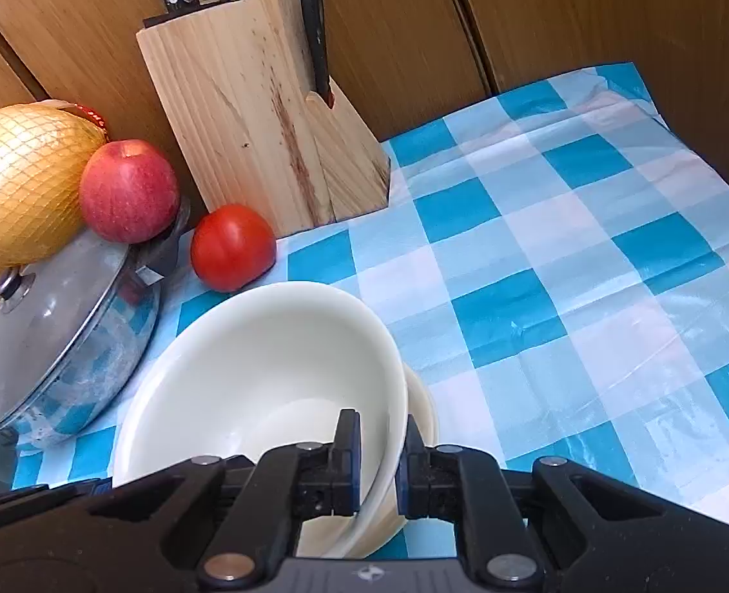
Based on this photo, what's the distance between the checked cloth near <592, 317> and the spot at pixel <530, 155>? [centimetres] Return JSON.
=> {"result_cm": 17.0}
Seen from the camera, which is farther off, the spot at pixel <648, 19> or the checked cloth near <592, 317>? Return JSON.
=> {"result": "spot at pixel <648, 19>"}
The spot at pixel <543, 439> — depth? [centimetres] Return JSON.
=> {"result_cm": 21.4}
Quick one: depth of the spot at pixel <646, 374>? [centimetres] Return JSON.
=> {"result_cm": 21.1}
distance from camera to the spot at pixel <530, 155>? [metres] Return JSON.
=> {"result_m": 0.361}
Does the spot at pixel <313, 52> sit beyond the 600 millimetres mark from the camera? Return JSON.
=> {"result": false}
